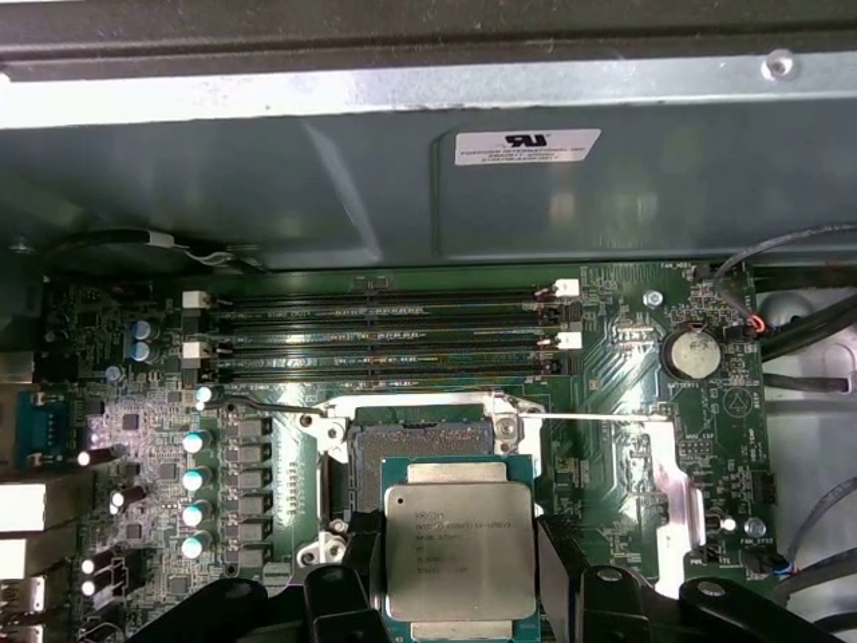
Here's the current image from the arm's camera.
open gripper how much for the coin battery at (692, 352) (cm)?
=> 2.4 centimeters, roughly.
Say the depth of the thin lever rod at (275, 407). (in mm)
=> Around 218 millimeters.
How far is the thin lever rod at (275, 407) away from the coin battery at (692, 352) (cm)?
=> They're about 17.2 centimeters apart.
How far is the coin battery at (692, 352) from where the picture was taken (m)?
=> It's 0.214 meters away.
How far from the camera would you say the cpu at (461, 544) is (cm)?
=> 14.7 centimeters or so.
